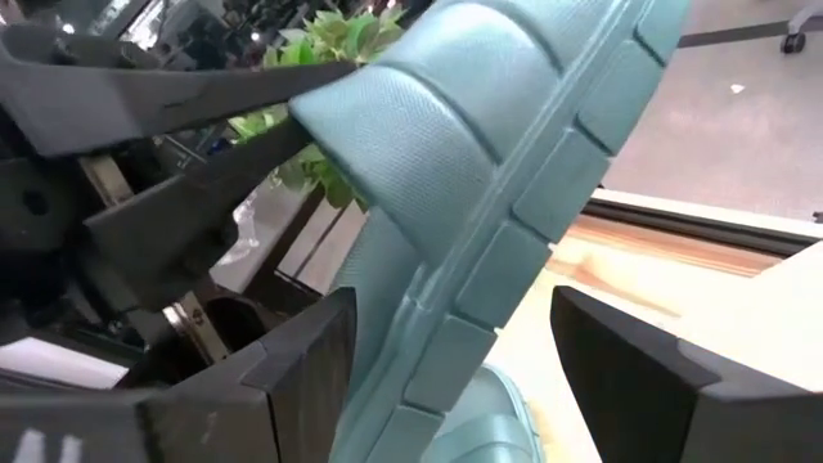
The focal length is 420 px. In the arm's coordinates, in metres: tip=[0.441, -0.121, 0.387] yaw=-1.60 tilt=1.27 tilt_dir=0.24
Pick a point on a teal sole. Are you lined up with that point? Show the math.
Teal sole: at (502, 169)
Going straight down, the gripper lands at: (460, 304)
Error right in the picture ≈ 0.025 m
Error up in the picture ≈ 0.021 m
Picture right, in the arm's axes = (cos(yaw), sin(yaw)) = (cos(-1.60), sin(-1.60)) = (-0.029, -1.000)
Picture up, in the arm's axes = (-sin(yaw), cos(yaw)) = (1.000, -0.029)
Move = error right · picture right + error up · picture up = 0.025 · (-0.029, -1.000) + 0.021 · (1.000, -0.029) = (0.020, -0.026) m
Target = tip + move = (0.441, -0.121) + (0.020, -0.026) = (0.461, -0.147) m
Distance to move = √(0.020² + (-0.026)²) = 0.033 m
Lined up (within 0.02 m)? 0.033 ≥ 0.02, so no
